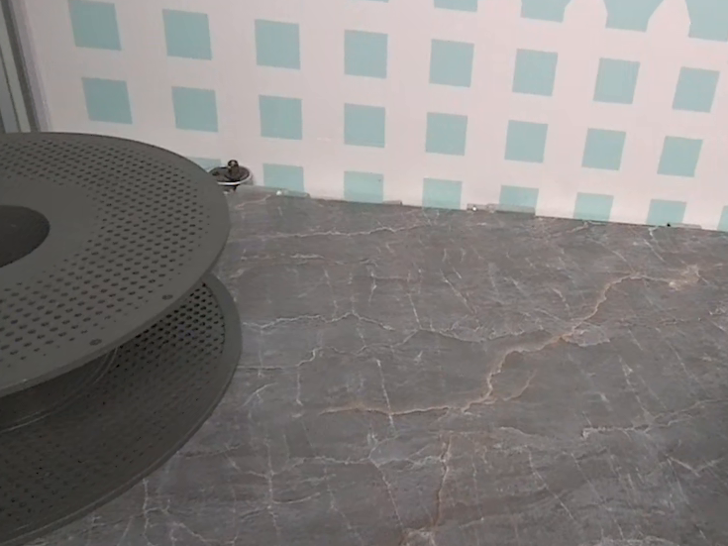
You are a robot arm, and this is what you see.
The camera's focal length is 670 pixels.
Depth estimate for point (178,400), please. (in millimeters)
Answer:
329 mm
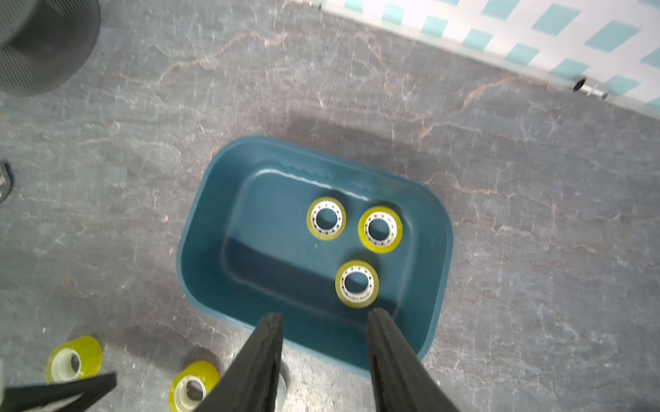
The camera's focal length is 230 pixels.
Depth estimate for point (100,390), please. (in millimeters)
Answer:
229 mm
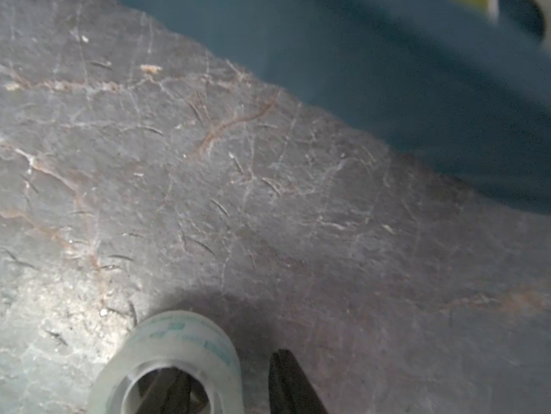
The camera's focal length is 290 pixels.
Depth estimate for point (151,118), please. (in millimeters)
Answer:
95 mm
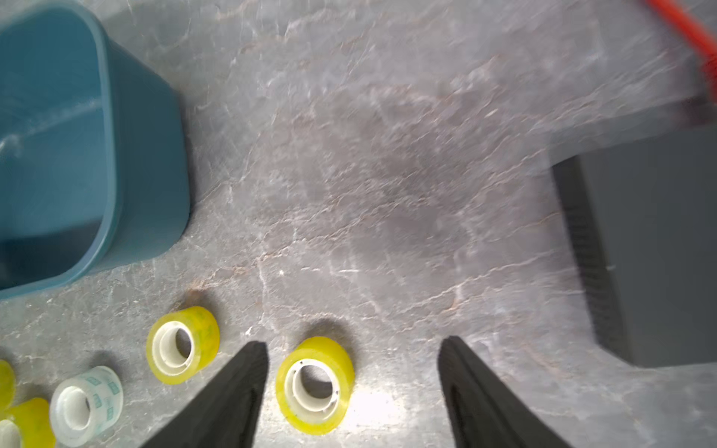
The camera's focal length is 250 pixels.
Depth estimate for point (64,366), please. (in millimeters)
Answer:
220 mm
